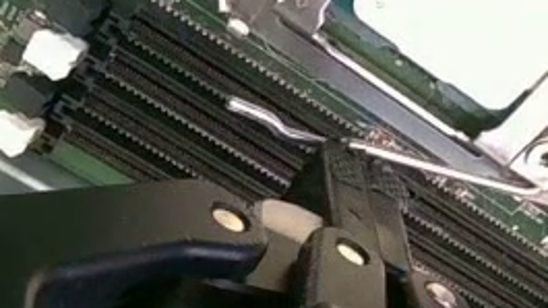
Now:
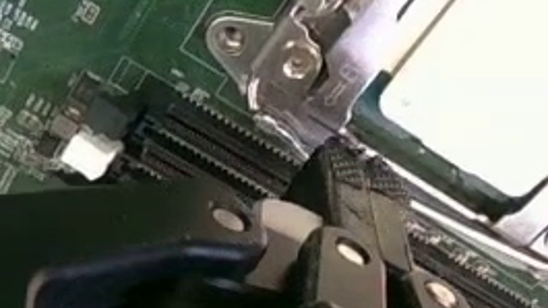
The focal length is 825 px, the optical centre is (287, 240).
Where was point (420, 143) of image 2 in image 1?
[397, 52]
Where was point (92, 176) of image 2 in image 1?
[55, 77]
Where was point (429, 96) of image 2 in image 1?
out of view
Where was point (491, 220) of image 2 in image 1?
[469, 137]
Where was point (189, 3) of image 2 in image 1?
out of view
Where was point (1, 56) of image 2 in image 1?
out of view
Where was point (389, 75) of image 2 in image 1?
out of view
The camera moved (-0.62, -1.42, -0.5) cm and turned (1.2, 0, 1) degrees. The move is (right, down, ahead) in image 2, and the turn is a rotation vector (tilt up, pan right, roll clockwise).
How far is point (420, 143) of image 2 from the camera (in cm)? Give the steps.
Match in image 1: (397, 52)
Lens distortion: small
Without the rotation = (397, 52) rotated by (-1.2, 0, -1) degrees = (393, 68)
Shift in y = 68 - 143 = -75 px
Pixels from centre = 68 - 240 = -172 px
Depth = (focal length * move down - pixels from centre * move ahead) / shift = (825 * (-1.42) - (-172) * (-0.5)) / (-75) = (-1171.5 - 86) / (-75) = -1257.5 / (-75) = 16.8 cm
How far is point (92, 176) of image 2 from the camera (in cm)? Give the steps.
Match in image 1: (55, 77)
Lens distortion: small
Without the rotation = (55, 77) rotated by (-1.2, 0, -1) degrees = (53, 99)
Shift in y = 99 - 176 = -77 px
Pixels from centre = 99 - 240 = -141 px
Depth = (focal length * move down - pixels from centre * move ahead) / shift = (825 * (-1.42) - (-141) * (-0.5)) / (-77) = (-1171.5 - 70.5) / (-77) = -1242 / (-77) = 16.1 cm
